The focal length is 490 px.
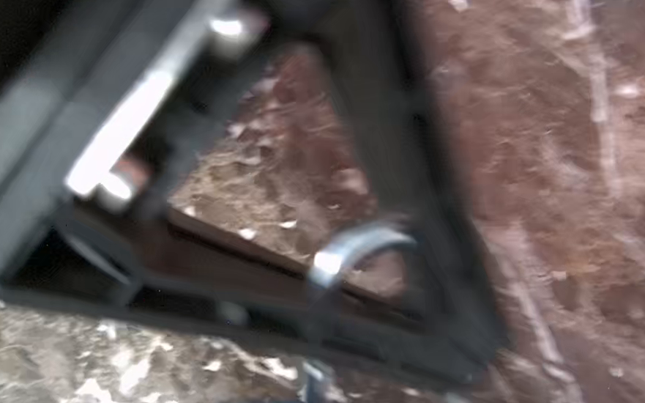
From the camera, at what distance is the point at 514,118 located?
0.281 m

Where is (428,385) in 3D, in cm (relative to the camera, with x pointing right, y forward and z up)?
(1.8, 8.6, -3.0)

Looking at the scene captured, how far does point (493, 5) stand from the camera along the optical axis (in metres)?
0.306

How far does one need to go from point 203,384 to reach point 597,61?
266 mm

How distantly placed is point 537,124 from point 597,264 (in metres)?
0.073

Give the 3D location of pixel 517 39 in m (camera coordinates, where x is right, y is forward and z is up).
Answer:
(0.104, 0.300, 0.081)

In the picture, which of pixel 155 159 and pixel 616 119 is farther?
pixel 616 119

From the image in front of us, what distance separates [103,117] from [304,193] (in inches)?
7.68

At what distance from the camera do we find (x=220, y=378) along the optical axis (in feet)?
0.674

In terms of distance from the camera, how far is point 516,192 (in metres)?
0.265

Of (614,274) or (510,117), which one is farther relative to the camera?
(510,117)

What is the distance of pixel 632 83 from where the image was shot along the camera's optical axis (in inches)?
11.87

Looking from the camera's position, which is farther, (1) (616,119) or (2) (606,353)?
(1) (616,119)

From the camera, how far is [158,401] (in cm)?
19.7

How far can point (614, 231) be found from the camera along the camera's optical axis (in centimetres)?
26.6

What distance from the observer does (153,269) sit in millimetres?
59

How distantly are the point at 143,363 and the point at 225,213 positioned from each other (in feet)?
0.245

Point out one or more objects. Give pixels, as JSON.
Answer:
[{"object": "thin metal key", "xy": [313, 399]}]
